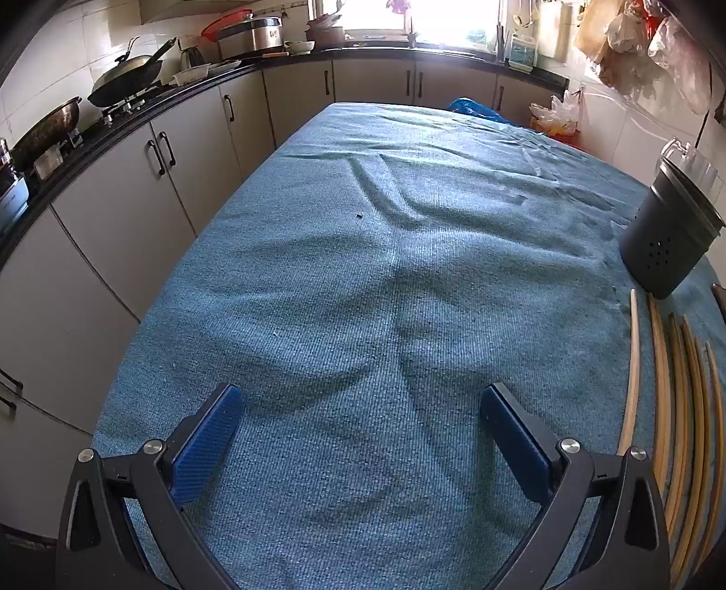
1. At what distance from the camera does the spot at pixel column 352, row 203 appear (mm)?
183 mm
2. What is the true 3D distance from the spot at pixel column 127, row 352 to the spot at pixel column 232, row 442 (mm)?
81 mm
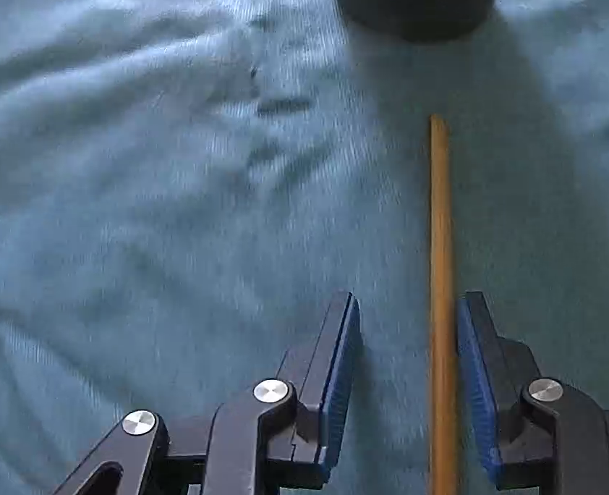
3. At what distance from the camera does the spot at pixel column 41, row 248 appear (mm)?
147 mm
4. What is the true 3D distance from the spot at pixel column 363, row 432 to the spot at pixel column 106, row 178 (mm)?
122 mm
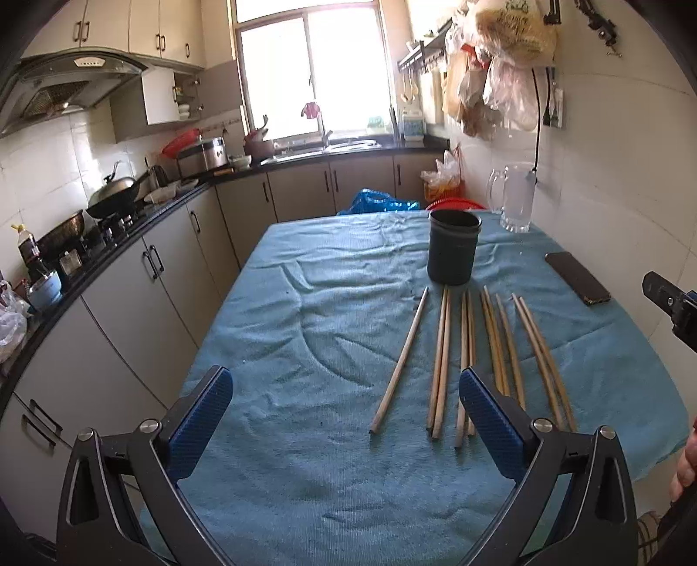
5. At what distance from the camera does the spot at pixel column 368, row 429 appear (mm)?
229 mm
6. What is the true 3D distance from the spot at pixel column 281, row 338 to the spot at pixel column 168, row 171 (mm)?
1874 mm
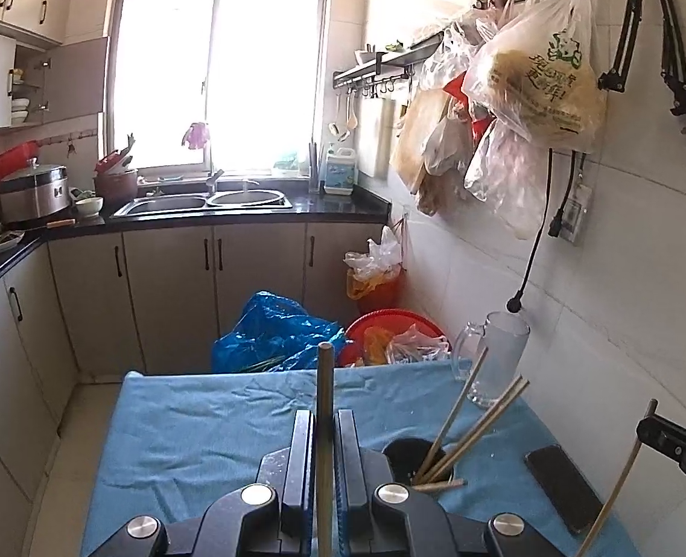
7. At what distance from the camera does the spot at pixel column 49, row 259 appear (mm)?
1163 mm
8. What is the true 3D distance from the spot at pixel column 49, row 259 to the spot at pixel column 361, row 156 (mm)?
1476 mm
